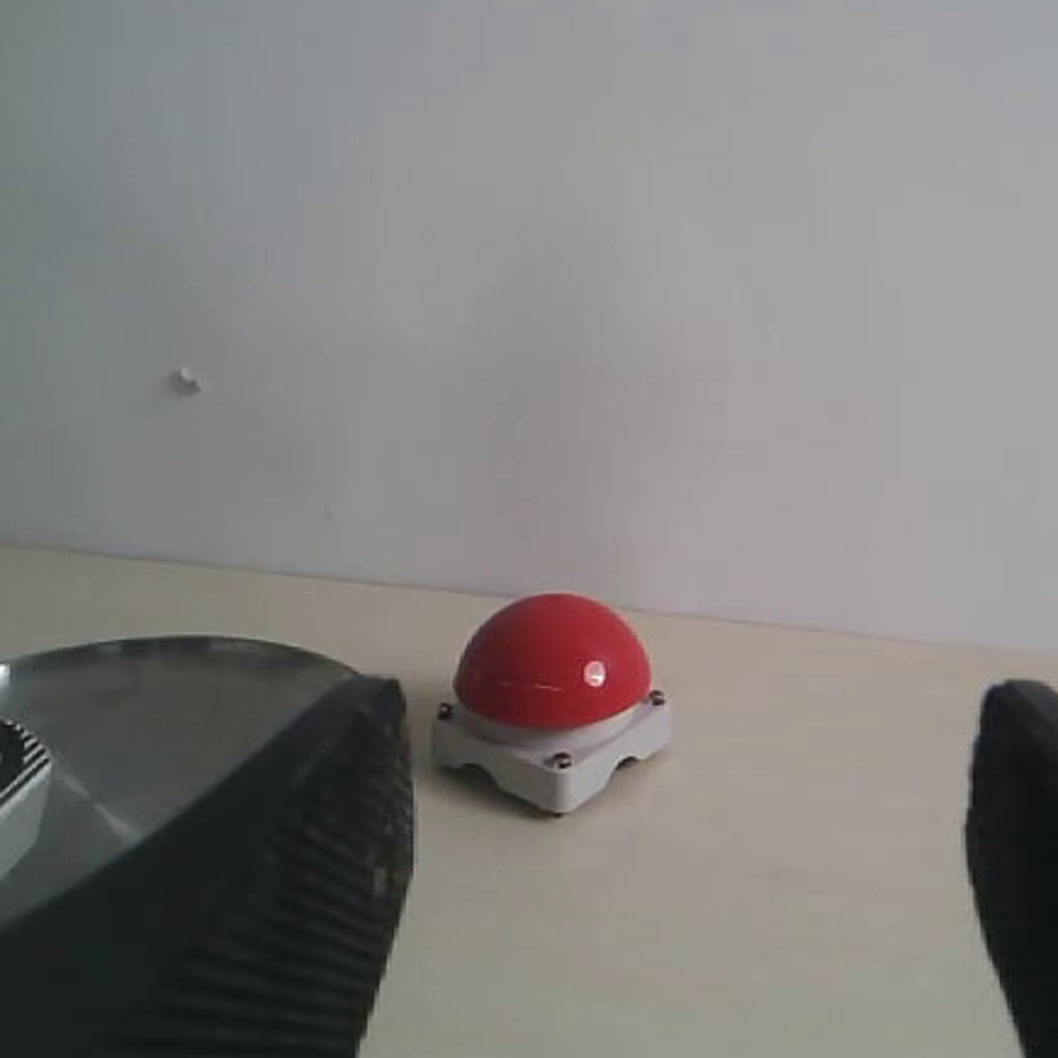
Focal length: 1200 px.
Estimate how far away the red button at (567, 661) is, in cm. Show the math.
Real size: about 8.4 cm
Endpoints: (463, 661), (648, 661)
Apparent size = 648 - 463 = 185 px
Depth = focal length * real size / apparent size = 1200 * 8.4 / 185 = 54.5 cm
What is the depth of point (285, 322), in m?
0.72
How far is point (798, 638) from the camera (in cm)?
69.7
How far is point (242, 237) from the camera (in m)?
0.71
